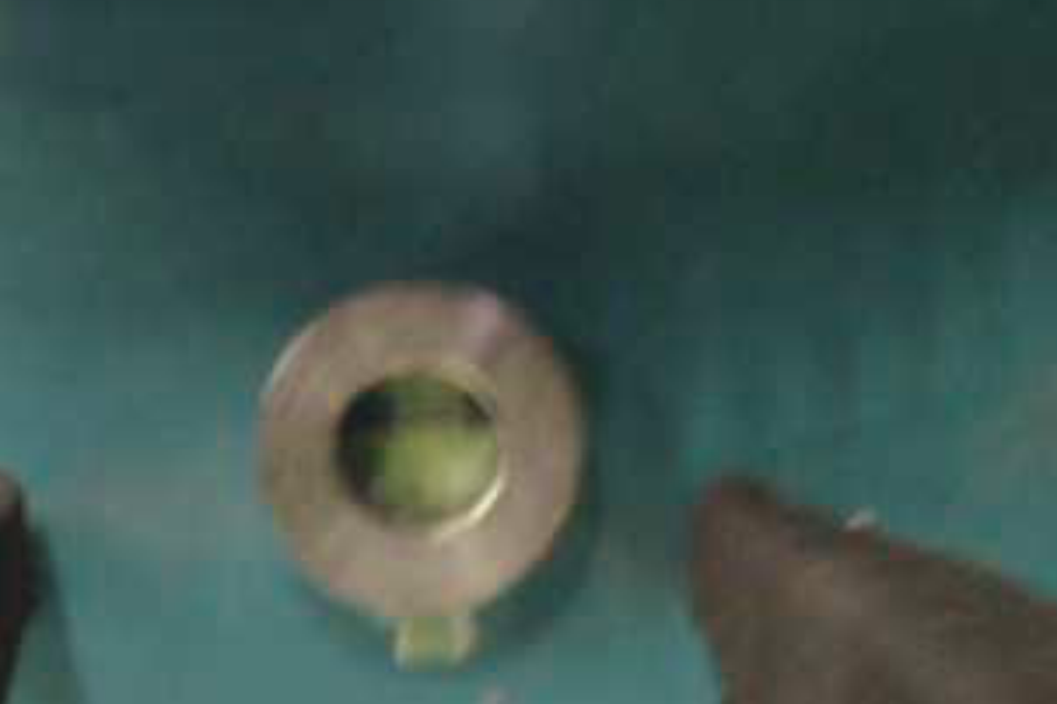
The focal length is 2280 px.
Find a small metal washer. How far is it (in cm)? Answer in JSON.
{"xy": [400, 572], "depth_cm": 16.1}
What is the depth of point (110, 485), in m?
0.165
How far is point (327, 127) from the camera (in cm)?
16.2
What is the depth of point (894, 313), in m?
0.164
